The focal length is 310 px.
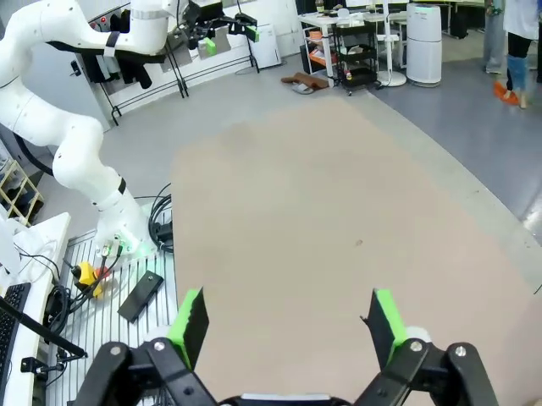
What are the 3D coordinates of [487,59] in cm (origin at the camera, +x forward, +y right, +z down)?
(268.2, 263.5, -185.5)

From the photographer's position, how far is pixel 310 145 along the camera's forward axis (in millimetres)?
795

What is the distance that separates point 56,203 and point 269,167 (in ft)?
9.492

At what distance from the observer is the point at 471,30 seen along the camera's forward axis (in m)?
3.823

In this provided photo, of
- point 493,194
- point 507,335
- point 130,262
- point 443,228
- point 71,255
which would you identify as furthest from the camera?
point 493,194

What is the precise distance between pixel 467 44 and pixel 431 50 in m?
2.167

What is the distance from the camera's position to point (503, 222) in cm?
143.6

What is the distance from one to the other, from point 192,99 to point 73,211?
6.378 ft

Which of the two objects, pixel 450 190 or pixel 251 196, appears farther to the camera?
pixel 450 190

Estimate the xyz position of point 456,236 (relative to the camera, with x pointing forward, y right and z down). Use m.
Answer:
(0.501, 0.350, 0.047)

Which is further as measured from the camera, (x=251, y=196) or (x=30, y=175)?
(x=30, y=175)

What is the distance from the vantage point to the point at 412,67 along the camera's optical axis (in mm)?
2612

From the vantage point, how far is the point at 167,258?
0.814 m

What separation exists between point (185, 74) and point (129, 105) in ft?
2.863

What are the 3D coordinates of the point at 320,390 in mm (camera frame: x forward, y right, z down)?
(380, 71, 257)

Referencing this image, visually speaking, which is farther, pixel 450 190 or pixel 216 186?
pixel 450 190

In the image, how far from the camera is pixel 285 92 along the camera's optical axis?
305.6cm

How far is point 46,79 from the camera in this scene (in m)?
2.656

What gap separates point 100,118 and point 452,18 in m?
5.404

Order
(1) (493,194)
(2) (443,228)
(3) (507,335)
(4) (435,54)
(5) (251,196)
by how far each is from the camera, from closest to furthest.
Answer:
(3) (507,335) < (2) (443,228) < (5) (251,196) < (1) (493,194) < (4) (435,54)

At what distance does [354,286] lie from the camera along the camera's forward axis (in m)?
0.487

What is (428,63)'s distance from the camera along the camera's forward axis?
245.7 cm

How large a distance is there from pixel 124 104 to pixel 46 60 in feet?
4.254
